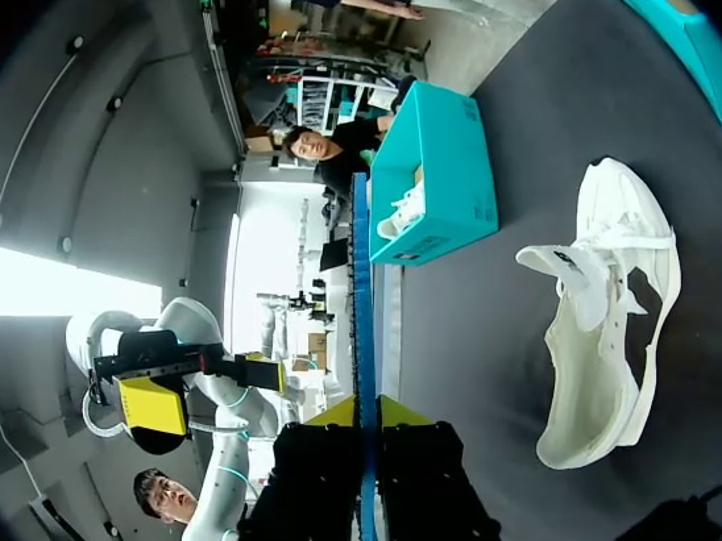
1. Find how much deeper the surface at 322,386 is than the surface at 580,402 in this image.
The surface at 322,386 is 4.06 m farther back.
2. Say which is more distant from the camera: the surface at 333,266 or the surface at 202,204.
It's the surface at 202,204.
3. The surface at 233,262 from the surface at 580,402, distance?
5.05 m or so.
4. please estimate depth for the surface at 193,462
The surface at 193,462 sits about 3.46 m away.
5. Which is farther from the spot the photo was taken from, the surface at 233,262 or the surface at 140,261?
I think the surface at 233,262.
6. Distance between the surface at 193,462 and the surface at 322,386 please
Roughly 3.03 m in a straight line.
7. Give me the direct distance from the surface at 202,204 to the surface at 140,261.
Close to 2.08 m.
